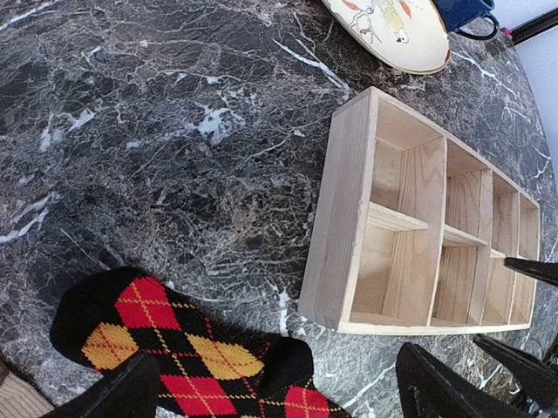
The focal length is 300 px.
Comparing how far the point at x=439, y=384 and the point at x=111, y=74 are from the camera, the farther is the point at x=111, y=74.
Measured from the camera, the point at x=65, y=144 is 0.160 m away.
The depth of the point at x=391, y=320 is 0.192 m.
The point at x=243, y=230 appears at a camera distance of 0.197 m.
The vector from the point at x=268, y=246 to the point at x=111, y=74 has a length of 0.165 m.
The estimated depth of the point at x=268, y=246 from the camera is 0.202 m.
